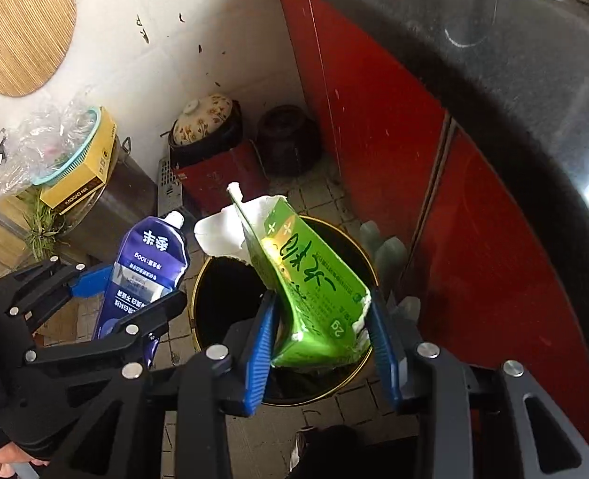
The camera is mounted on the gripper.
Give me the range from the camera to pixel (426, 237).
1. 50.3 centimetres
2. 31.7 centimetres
2.
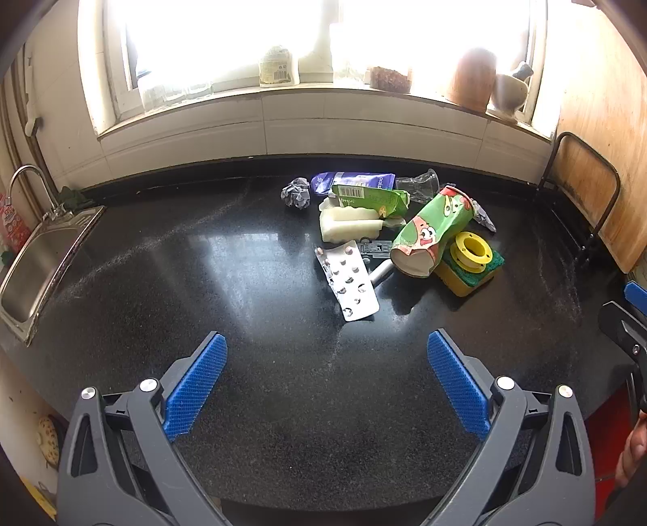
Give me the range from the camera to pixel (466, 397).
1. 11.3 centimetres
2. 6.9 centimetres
2.
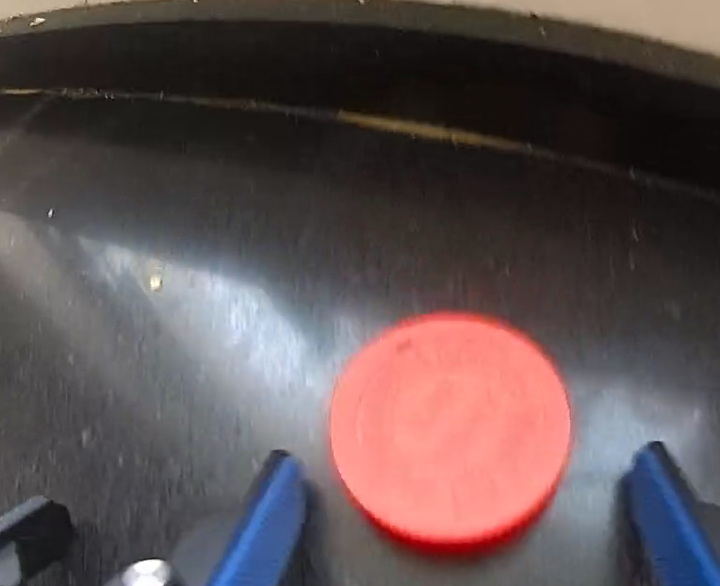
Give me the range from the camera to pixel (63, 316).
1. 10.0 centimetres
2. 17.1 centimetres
2.
